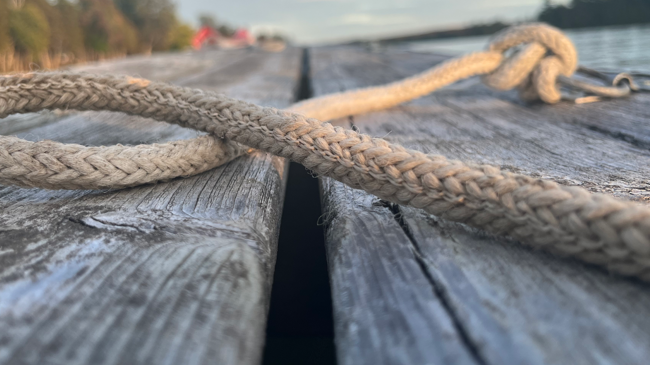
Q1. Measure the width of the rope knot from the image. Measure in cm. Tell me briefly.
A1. Looks like 4.1 cm.

